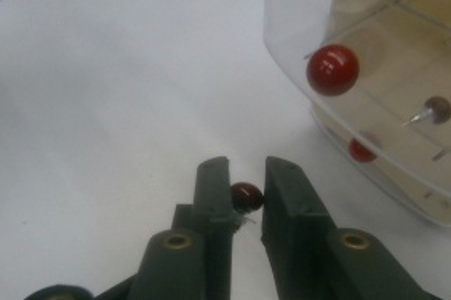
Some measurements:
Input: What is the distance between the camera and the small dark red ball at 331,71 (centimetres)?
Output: In camera coordinates, the small dark red ball at 331,71 has a depth of 11 centimeters.
